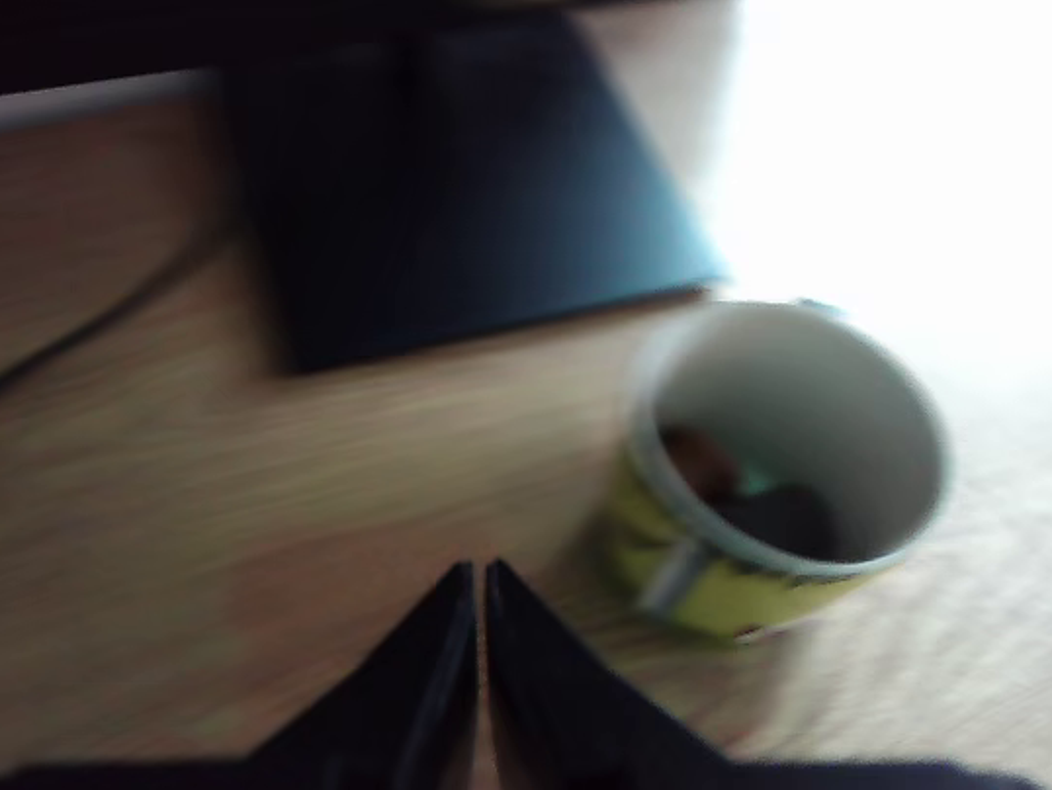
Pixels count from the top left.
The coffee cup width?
4.3 inches
